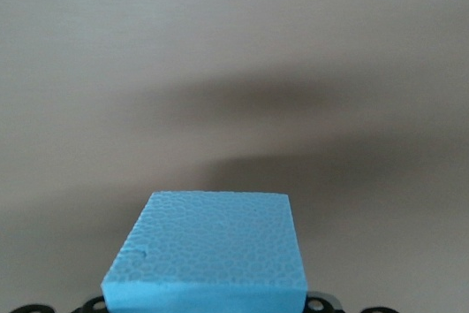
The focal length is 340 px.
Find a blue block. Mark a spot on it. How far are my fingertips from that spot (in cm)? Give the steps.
Where the fingertips would meet: at (217, 272), depth ~ 16.4 cm
Blue block: at (204, 255), depth ~ 11.3 cm
Ahead = object depth - fingertip depth = 11.3 - 16.4 = -5.1 cm
Right of the fingertips ~ -0.1 cm
Down from the fingertips ~ -2.5 cm
Distance = sqrt(ahead**2 + right**2 + down**2) = sqrt((-5.1)**2 + (-0.1)**2 + (-2.5)**2) = 5.7 cm
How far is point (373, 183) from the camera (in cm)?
26.2
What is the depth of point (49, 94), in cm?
22.6
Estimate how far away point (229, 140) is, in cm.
24.5
